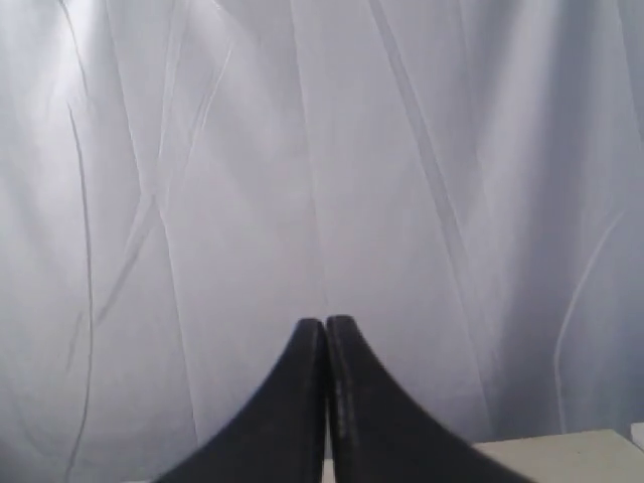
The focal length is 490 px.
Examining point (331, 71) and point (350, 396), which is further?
point (331, 71)

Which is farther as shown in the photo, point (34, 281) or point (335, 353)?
point (34, 281)

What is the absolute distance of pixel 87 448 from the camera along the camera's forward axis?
0.839 m

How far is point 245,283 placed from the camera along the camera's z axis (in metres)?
0.809

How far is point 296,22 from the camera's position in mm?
767

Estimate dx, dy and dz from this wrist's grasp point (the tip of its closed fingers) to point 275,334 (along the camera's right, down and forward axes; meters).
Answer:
(-0.076, 0.151, 0.689)

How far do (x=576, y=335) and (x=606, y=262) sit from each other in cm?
12.6

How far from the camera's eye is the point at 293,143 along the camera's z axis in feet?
2.581

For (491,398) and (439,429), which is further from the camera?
(491,398)

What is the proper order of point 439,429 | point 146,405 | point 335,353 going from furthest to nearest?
point 146,405
point 335,353
point 439,429

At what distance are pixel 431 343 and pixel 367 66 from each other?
45.1cm

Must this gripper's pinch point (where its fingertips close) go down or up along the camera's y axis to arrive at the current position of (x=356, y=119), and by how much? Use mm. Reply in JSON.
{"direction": "up", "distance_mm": 194}

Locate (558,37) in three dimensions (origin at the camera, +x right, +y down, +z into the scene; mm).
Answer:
(359, -276, 754)

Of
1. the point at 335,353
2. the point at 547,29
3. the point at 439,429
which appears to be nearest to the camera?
the point at 439,429

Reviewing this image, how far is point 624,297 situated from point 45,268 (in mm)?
937

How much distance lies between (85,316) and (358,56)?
614 mm

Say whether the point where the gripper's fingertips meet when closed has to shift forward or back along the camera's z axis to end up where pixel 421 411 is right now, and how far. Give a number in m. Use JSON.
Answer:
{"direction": "back", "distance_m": 0.045}

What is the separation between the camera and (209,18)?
0.774 m

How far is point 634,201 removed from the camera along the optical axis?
77.3cm

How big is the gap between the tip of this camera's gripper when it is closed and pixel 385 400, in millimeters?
42

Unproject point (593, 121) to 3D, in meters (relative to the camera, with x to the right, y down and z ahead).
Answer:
(0.415, -0.152, 0.763)

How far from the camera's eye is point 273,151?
2.591 feet

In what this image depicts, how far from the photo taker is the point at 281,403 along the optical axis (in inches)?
3.13

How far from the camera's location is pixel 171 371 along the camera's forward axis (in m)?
0.823

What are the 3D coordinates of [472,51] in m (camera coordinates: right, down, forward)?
(0.232, -0.258, 0.762)

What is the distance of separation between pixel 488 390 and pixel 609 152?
1.371 ft

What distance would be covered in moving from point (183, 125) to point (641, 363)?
2.691 feet
